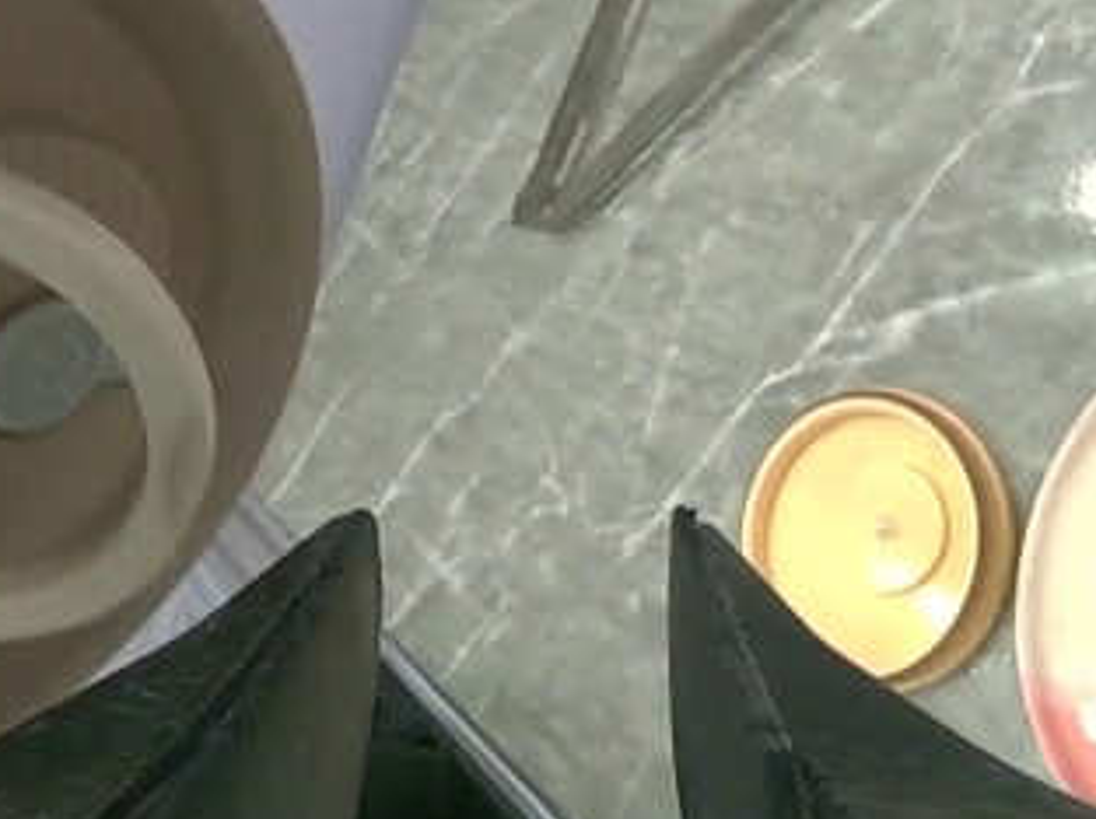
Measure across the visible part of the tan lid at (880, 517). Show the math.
Real size: about 10.9 cm
Edge pixels: (790, 427), (991, 628)
Apparent size = sqrt((991 - 790)^2 + (628 - 427)^2) = 284 px
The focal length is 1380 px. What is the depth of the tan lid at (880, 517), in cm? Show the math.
Depth = focal length * real size / apparent size = 1380 * 10.9 / 284 = 53.0 cm
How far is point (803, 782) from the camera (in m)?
0.079
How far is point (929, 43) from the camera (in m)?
0.538
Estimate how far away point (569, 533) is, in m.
0.645
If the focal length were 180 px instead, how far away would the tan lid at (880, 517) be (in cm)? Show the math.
Depth = focal length * real size / apparent size = 180 * 10.9 / 284 = 6.9 cm
